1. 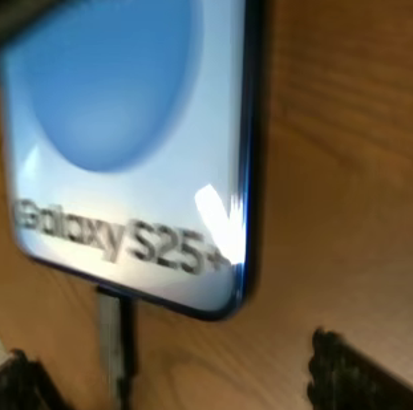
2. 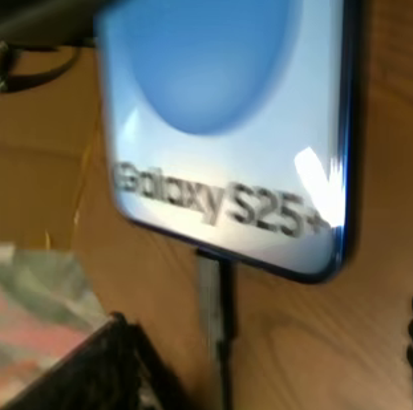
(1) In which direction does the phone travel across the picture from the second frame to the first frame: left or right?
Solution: left
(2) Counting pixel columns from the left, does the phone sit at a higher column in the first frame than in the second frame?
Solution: no
